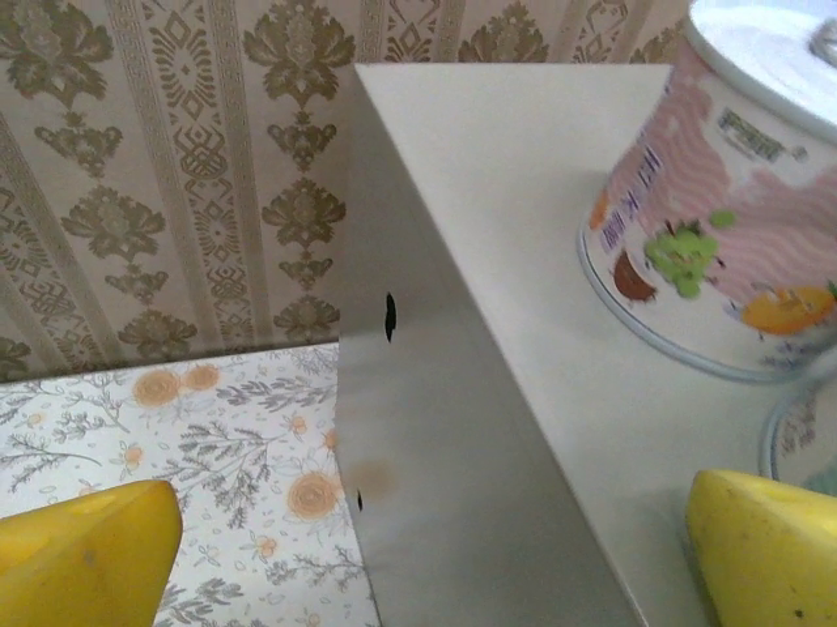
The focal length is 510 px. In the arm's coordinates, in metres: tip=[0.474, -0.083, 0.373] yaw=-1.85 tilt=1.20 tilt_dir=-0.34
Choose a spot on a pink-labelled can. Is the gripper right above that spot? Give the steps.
Pink-labelled can: pixel (713, 235)
Going straight down, the gripper lands at: (431, 503)
Gap right in the picture ~ 0.055 m
Gap up in the picture ~ 0.045 m
Picture right, in the arm's axes = (cos(yaw), sin(yaw)) = (cos(-1.85), sin(-1.85)) = (-0.276, -0.961)
Picture up, in the arm's axes = (-sin(yaw), cos(yaw)) = (0.961, -0.276)
Move = gap right * picture right + gap up * picture up = 0.055 * (-0.276, -0.961) + 0.045 * (0.961, -0.276) = (0.028, -0.065) m
Target = tip + move = (0.474, -0.083) + (0.028, -0.065) = (0.502, -0.148) m
Distance to move = sqrt(0.028**2 + (-0.065)**2) = 0.071 m
Lined up (within 0.02 m)? 0.071 >= 0.02, so no
